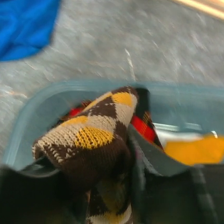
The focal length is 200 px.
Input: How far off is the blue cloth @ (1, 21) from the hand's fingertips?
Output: Around 40.6 cm.
